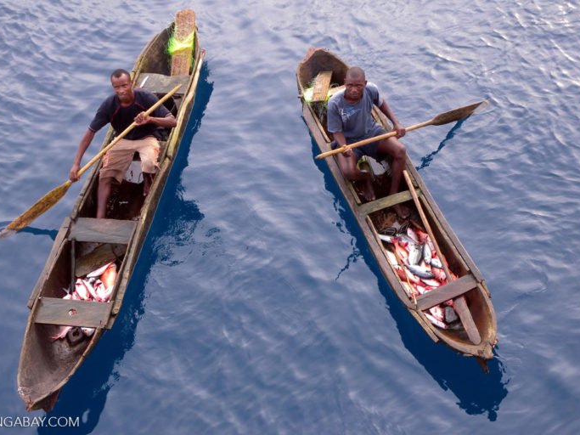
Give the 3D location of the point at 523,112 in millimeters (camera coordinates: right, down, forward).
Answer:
(4796, -2154, 12949)

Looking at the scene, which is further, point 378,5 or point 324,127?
point 378,5

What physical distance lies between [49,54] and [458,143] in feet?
32.1

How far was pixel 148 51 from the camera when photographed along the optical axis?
43.9 feet

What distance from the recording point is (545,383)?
28.6 feet

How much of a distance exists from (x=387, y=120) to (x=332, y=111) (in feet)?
5.67

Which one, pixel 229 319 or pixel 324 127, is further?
pixel 324 127

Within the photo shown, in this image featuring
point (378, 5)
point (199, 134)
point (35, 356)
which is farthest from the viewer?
point (378, 5)

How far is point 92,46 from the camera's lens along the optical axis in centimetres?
1543

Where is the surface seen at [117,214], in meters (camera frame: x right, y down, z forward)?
(-3.03, -0.05, 11.06)

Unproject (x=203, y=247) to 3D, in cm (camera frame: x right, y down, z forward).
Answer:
(-148, 52, 1077)

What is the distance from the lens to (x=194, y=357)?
30.2ft

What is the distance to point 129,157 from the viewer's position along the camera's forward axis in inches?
430

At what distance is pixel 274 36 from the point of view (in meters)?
15.6

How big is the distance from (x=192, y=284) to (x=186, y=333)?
950 mm

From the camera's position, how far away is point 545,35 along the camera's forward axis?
48.2ft

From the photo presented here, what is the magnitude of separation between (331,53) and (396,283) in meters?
5.82

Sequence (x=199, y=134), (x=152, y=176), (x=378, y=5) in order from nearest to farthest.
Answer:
(x=152, y=176), (x=199, y=134), (x=378, y=5)

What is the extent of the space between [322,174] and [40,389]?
20.8 ft

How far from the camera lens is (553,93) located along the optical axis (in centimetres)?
1331

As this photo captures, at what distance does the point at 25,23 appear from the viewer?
52.3 feet

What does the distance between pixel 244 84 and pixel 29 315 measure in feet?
24.7

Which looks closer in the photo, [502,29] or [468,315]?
[468,315]
